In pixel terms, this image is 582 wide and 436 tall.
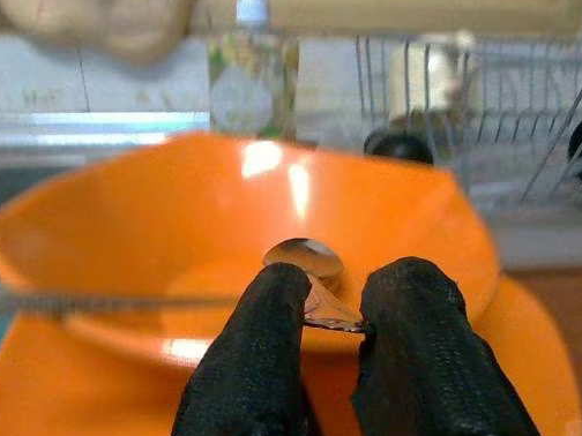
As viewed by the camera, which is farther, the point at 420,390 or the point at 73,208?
the point at 73,208

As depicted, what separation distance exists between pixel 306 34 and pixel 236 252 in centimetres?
34.8

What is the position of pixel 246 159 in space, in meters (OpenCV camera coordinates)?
(-0.027, -0.035, 0.281)

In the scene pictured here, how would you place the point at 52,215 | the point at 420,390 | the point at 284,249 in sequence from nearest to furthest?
1. the point at 420,390
2. the point at 52,215
3. the point at 284,249

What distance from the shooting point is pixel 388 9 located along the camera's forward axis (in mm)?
529

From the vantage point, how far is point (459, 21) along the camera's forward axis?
0.543 metres

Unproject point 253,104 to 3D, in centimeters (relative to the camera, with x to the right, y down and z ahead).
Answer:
(-3.3, -10.0, 41.3)

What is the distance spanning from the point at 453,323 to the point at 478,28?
569mm

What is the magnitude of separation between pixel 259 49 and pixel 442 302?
0.360 m

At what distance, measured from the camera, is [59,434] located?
0.501 feet

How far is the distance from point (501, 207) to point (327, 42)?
0.294 m

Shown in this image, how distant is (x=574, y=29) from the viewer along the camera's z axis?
1.823 feet

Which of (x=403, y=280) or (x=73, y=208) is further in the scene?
(x=73, y=208)

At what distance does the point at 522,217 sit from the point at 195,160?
237 millimetres

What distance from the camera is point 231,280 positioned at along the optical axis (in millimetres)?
246

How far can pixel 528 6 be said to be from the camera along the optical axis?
0.551 metres

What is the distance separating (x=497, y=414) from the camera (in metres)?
0.058

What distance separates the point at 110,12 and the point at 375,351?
500mm

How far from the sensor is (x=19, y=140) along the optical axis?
1.623 feet

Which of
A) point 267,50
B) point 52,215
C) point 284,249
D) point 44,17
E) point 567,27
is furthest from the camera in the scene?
point 567,27

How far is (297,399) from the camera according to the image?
6.3 centimetres

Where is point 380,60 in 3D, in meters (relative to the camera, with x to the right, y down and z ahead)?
(0.102, -0.179, 0.531)

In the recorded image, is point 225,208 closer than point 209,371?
No
